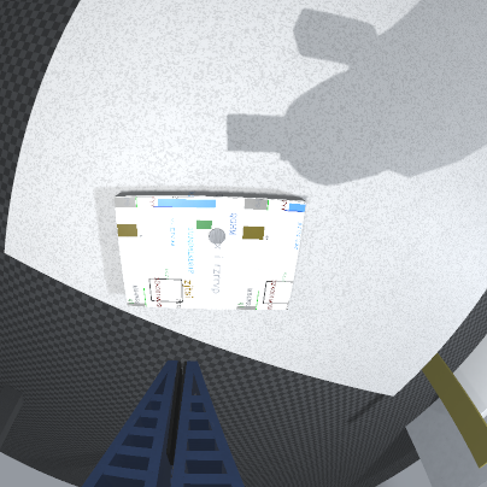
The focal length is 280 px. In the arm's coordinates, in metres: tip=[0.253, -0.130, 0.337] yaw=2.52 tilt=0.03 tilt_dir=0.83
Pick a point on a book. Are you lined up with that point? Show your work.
Book: at (200, 267)
Where the gripper would land: (205, 188)
Offset right in the picture ≈ -0.008 m
Offset up in the picture ≈ -0.098 m
Picture right, in the arm's axes = (cos(yaw), sin(yaw)) = (cos(2.52), sin(2.52)) = (-0.813, 0.582)
Picture up, in the arm's axes = (-sin(yaw), cos(yaw)) = (-0.582, -0.813)
Move = offset right × picture right + offset up × picture up = -0.008 × (-0.813, 0.582) + (-0.098) × (-0.582, -0.813) = (0.064, 0.075) m
New position = tip + move = (0.253, -0.130) + (0.064, 0.075) = (0.317, -0.055) m
Length of the move = √(0.064² + 0.075²) = 0.099 m
Lined up (within 0.02 m)? 0.099 ≥ 0.02, so no
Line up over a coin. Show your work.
Coin: at (217, 236)
Where the gripper would land: (205, 188)
Offset right in the picture ≈ 0.014 m
Offset up in the picture ≈ -0.055 m
Picture right, in the arm's axes = (cos(yaw), sin(yaw)) = (cos(2.52), sin(2.52)) = (-0.813, 0.582)
Picture up, in the arm's axes = (-sin(yaw), cos(yaw)) = (-0.582, -0.813)
Move = offset right × picture right + offset up × picture up = 0.014 × (-0.813, 0.582) + (-0.055) × (-0.582, -0.813) = (0.021, 0.053) m
New position = tip + move = (0.253, -0.130) + (0.021, 0.053) = (0.274, -0.077) m
Length of the move = √(0.021² + 0.053²) = 0.057 m
Lined up to begin with (within 0.02 m)? 0.057 ≥ 0.02, so no
